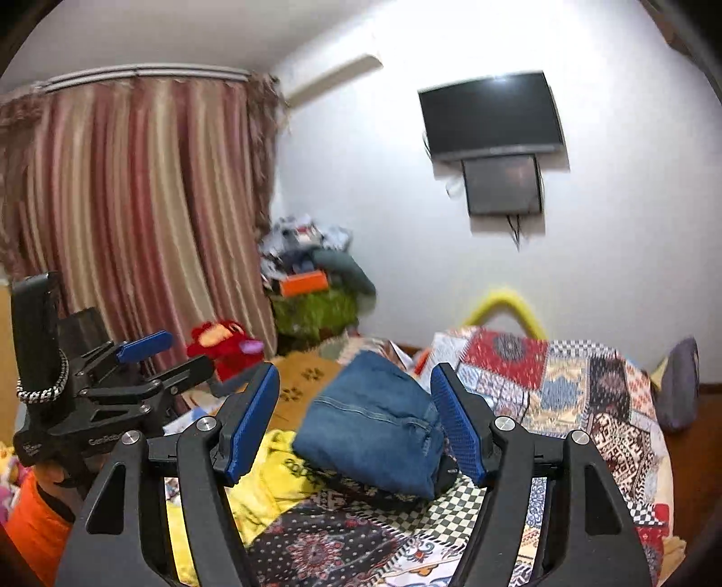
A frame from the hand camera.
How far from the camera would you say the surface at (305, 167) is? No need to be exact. Depth: 190 centimetres.
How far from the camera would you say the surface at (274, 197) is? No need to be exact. Depth: 212 centimetres.
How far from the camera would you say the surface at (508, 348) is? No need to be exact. Depth: 69 centimetres.
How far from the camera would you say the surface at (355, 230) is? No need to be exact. Depth: 180 centimetres.
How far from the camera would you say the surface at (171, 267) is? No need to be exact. Depth: 141 centimetres.
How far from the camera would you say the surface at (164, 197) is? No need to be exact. Depth: 132 centimetres.
